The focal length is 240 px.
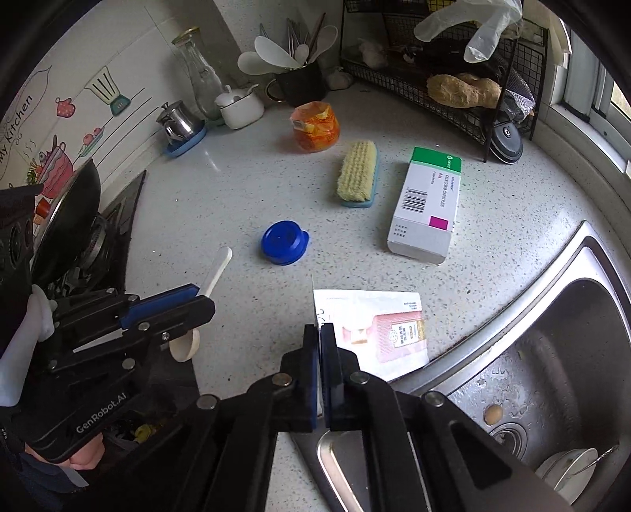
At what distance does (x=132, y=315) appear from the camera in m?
0.11

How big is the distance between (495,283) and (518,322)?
0.04 metres

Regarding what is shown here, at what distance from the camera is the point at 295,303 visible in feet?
0.69

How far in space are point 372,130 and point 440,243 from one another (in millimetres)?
213

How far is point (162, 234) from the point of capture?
325 mm

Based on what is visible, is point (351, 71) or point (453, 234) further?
point (351, 71)

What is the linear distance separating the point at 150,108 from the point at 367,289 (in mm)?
674

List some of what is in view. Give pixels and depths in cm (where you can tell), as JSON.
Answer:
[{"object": "steel sink", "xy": [552, 355]}, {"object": "stove", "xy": [96, 244]}, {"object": "pink-and-white sachet", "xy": [379, 327], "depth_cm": 14.4}]

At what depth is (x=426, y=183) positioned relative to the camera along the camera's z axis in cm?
20.1

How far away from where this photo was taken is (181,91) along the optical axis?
41.1 cm

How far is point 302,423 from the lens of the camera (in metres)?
0.07

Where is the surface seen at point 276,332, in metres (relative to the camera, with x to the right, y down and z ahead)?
(-0.036, 0.057, 0.203)

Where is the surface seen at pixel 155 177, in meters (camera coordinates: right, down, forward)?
(-0.381, -0.212, 0.442)

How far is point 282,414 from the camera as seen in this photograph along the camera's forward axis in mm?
67

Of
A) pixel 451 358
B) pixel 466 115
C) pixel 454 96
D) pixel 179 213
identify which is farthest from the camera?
pixel 179 213

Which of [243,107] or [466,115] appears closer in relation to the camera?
[466,115]

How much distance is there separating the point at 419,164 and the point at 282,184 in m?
0.17

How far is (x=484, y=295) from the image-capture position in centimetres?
16.5
